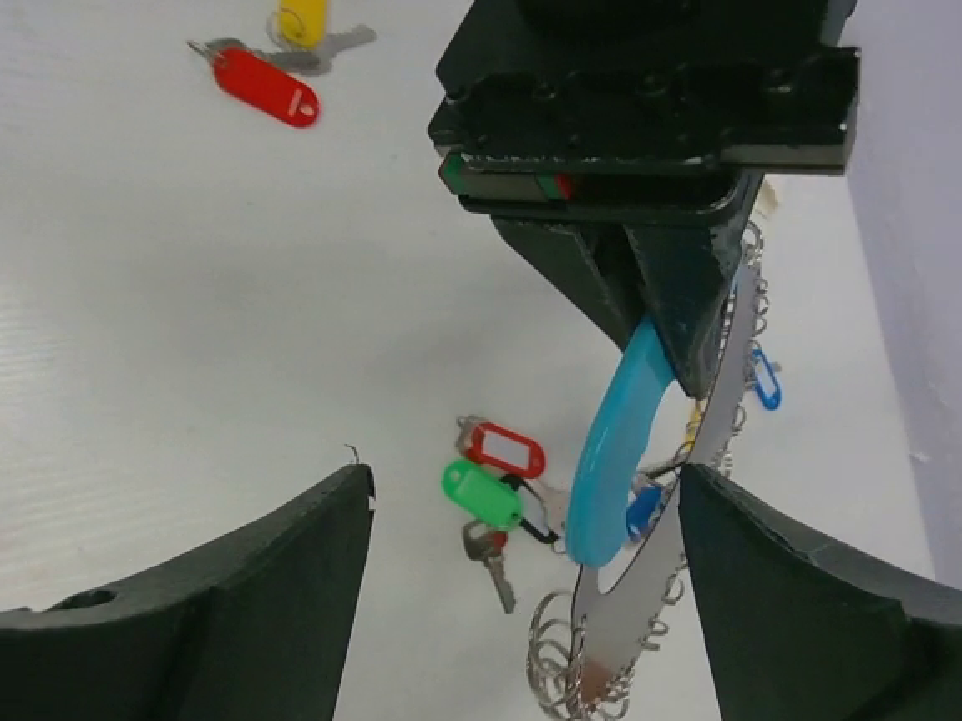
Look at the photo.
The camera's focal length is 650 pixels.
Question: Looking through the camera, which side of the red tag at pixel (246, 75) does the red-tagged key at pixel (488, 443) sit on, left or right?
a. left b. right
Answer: b. right

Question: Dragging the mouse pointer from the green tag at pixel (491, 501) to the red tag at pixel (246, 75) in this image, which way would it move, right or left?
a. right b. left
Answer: b. left

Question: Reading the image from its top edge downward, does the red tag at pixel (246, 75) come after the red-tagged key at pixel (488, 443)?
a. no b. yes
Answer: a. no

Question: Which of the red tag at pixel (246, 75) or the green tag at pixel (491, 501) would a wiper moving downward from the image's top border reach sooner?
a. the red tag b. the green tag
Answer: a. the red tag

